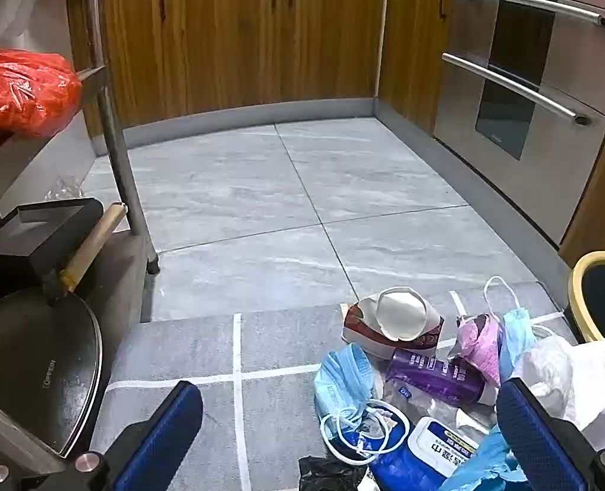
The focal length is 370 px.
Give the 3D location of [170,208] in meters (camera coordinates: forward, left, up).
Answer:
(0.999, 0.380, 0.112)

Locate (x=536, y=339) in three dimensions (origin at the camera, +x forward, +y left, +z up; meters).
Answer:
(0.336, -0.259, -0.101)

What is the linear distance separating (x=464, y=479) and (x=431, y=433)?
0.210 feet

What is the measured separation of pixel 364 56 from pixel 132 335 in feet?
4.545

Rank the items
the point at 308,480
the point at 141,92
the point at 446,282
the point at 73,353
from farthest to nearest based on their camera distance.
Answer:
1. the point at 141,92
2. the point at 446,282
3. the point at 73,353
4. the point at 308,480

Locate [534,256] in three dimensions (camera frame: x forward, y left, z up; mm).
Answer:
(734, -541, -15)

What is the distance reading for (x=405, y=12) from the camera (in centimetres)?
108.6

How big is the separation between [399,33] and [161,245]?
1.093 m

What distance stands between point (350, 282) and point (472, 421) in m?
0.493

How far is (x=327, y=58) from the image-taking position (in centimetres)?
132.9

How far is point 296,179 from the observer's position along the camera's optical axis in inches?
43.07

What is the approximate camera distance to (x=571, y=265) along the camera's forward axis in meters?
0.616

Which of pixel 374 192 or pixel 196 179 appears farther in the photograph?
pixel 196 179

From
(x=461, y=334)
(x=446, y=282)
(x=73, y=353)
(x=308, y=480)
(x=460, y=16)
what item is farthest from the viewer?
(x=460, y=16)

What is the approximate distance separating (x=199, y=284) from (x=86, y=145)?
37.94 inches

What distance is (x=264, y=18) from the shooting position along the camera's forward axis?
1173 mm

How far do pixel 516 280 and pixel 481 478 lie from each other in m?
0.694

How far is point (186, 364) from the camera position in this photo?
33.2 cm

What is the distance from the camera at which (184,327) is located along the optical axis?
14.56 inches

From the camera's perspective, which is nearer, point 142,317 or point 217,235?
point 142,317

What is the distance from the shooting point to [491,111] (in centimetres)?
79.7

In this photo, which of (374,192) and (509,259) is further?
(374,192)

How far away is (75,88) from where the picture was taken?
32.0 centimetres
